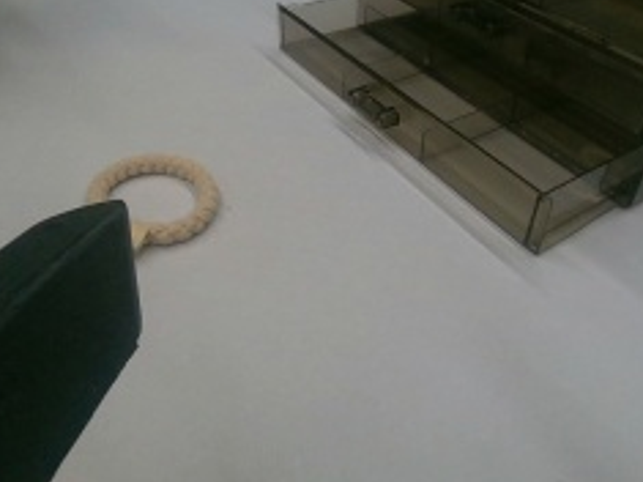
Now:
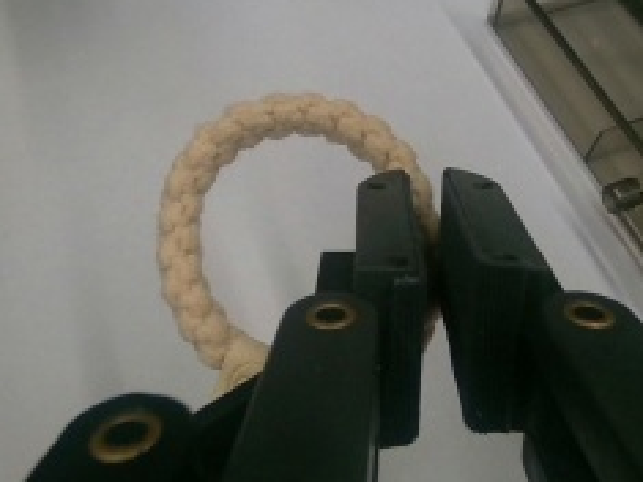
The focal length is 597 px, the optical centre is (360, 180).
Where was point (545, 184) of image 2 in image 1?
[321, 114]
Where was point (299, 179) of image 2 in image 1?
[157, 125]
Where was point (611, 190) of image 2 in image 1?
[353, 96]
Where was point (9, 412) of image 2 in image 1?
out of view
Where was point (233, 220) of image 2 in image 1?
[112, 145]
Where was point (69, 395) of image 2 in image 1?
[0, 229]
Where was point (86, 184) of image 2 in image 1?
[4, 139]
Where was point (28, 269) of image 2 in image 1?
out of view
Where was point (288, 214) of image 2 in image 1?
[150, 140]
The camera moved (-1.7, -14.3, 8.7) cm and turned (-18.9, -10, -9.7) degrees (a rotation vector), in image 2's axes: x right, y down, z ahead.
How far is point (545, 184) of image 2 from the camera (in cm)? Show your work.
In image 1: (321, 114)
Lens distortion: small
Corrected for the turn = (321, 114) rotated by (18.9, 10, 9.7) degrees = (458, -99)
Disparity in y = -99 - 184 = -283 px
Pixels from centre = -99 - 180 = -279 px
Depth = (focal length * move down - pixels from centre * move ahead) / disparity = (597 * (-14.3) - (-279) * 8.7) / (-283) = (-8537.1 - (-2427.3)) / (-283) = -6109.8 / (-283) = 21.6 cm
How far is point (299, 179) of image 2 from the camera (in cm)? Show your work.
In image 1: (157, 125)
Lens distortion: small
Corrected for the turn = (157, 125) rotated by (18.9, 10, 9.7) degrees = (284, -108)
Disparity in y = -108 - 179 = -287 px
Pixels from centre = -108 - 180 = -288 px
Depth = (focal length * move down - pixels from centre * move ahead) / disparity = (597 * (-14.3) - (-288) * 8.7) / (-287) = (-8537.1 - (-2505.6)) / (-287) = -6031.5 / (-287) = 21.0 cm
